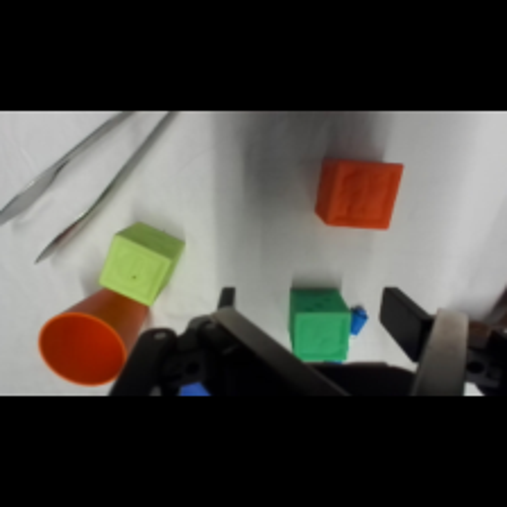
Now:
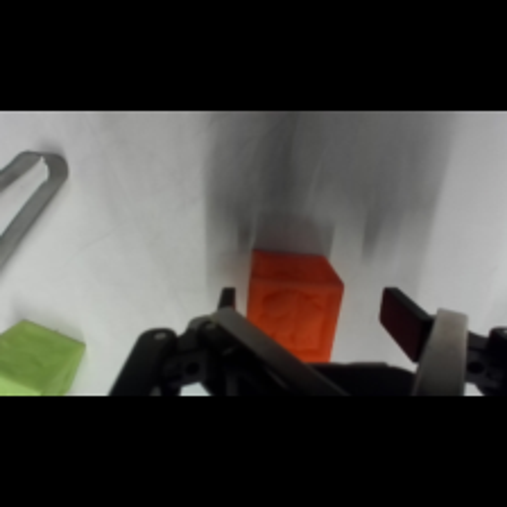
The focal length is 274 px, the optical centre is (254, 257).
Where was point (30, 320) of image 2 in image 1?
[143, 222]
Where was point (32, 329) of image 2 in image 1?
[147, 227]
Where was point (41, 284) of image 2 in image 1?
[156, 190]
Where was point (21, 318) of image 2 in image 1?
[136, 220]
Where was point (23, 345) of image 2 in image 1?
[146, 234]
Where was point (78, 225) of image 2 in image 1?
[189, 140]
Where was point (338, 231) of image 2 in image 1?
[387, 145]
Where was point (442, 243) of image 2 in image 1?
[465, 154]
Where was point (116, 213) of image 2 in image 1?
[220, 131]
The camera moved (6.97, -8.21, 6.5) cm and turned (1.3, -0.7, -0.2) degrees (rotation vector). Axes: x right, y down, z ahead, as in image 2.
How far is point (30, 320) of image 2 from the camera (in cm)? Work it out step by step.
In image 1: (143, 222)
Lens distortion: small
With the camera's turn undone = (143, 222) rotated by (-1.3, 0.7, 0.2) degrees = (147, 228)
Shift in x = 147 - 30 = 117 px
Pixels from centre = 147 - 254 = -107 px
Depth = (focal length · move right - pixels from centre · move ahead) / shift = (274 · 6.97 - (-107) · 6.5) / 117 = (1909.78 - (-695.5)) / 117 = 2605.28 / 117 = 22.3 cm
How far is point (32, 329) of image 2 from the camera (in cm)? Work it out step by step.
In image 1: (147, 227)
Lens distortion: small
With the camera's turn undone = (147, 227) rotated by (-1.3, 0.7, 0.2) degrees = (151, 233)
Shift in x = 151 - 32 = 119 px
Pixels from centre = 151 - 254 = -103 px
Depth = (focal length · move right - pixels from centre · move ahead) / shift = (274 · 6.97 - (-103) · 6.5) / 119 = (1909.78 - (-669.5)) / 119 = 2579.28 / 119 = 21.7 cm
